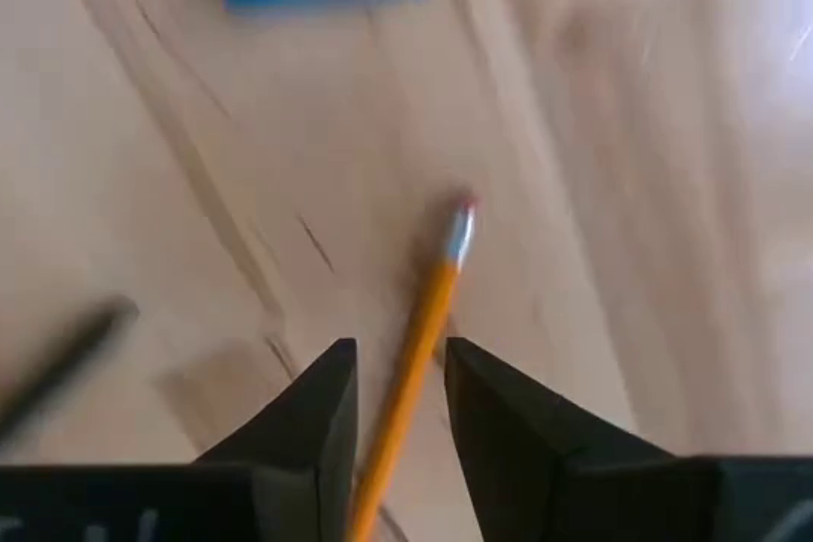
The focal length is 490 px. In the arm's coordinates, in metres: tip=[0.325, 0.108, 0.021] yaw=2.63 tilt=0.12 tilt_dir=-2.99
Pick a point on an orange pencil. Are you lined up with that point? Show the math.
Orange pencil: pixel (420, 322)
Spot straight below the gripper: (387, 303)
Error right in the image ≈ 0.011 m
Error up in the image ≈ -0.007 m
Image right, in the arm's axes = (cos(yaw), sin(yaw)) = (cos(2.63), sin(2.63)) = (-0.872, 0.490)
Image up, in the arm's axes = (-sin(yaw), cos(yaw)) = (-0.490, -0.872)
Move = error right · image right + error up · image up = 0.011 · (-0.872, 0.490) + (-0.007) · (-0.490, -0.872) = (-0.006, 0.011) m
New position = tip + move = (0.325, 0.108) + (-0.006, 0.011) = (0.319, 0.119) m
Distance to move = √((-0.006)² + 0.011²) = 0.013 m
Lined up (within 0.02 m)? 0.013 < 0.02, so yes
